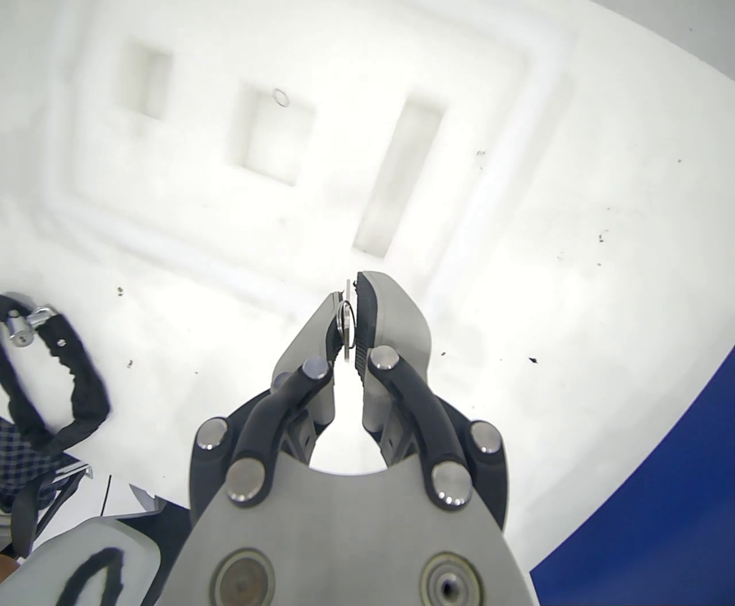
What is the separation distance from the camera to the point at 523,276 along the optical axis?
0.680ft

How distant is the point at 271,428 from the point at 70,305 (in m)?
0.346

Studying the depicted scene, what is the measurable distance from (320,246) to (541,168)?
162 millimetres

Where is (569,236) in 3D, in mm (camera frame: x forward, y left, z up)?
(194, -154, 39)

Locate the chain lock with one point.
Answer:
(87, 391)

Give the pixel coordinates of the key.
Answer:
(345, 326)

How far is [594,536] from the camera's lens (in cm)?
25.8

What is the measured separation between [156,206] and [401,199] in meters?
0.172

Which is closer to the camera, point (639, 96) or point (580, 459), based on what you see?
point (639, 96)

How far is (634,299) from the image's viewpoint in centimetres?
20.0

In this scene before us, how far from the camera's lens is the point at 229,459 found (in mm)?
67

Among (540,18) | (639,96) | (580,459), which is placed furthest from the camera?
(580,459)

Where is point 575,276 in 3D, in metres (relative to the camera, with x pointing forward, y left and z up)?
(0.202, -0.164, 0.010)

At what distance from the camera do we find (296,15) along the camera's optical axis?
14.9 centimetres

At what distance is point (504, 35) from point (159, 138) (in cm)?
22.3

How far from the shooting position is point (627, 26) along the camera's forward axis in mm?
147

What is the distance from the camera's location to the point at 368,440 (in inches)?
10.77

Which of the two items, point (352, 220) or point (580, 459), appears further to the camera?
point (580, 459)

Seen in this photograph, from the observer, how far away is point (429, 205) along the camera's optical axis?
170mm
